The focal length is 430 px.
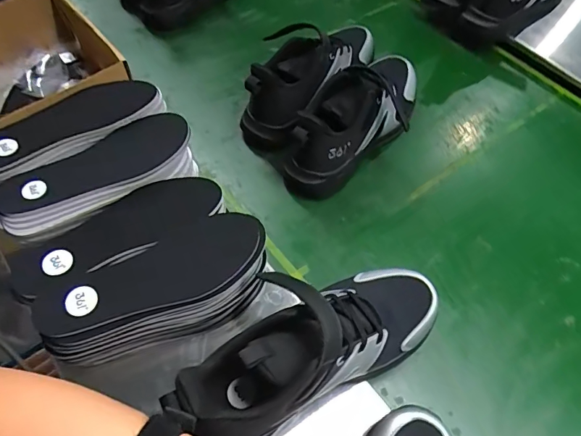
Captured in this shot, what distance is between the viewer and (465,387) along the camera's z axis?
17.78 inches

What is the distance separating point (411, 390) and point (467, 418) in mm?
60

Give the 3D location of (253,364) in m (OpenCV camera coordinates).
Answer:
(-0.028, 0.112, 0.328)

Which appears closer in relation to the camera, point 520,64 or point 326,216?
point 326,216

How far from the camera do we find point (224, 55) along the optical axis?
73.5 centimetres

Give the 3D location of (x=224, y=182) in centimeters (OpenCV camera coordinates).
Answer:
(-8.8, -4.7, 57.6)

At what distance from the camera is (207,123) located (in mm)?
629

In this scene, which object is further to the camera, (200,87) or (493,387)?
(200,87)

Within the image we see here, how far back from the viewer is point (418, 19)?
75.1 centimetres

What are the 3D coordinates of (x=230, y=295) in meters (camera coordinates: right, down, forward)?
(-0.058, 0.075, 0.415)

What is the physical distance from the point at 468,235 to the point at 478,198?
0.216ft

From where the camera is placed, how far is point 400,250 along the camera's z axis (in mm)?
535

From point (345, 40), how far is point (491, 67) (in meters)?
0.28

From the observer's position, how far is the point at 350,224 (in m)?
0.55

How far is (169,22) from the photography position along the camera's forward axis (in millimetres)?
746

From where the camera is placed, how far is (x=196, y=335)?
17.45 inches

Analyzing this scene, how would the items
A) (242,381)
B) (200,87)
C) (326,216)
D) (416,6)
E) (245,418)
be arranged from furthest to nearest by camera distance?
(416,6) → (200,87) → (326,216) → (242,381) → (245,418)

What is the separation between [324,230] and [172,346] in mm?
229

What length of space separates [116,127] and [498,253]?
0.48m

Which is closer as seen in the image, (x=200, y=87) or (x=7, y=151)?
(x=7, y=151)

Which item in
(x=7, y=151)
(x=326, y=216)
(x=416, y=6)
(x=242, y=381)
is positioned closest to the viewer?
(x=242, y=381)

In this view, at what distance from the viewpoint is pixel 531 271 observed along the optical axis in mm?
521

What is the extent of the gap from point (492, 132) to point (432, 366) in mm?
377
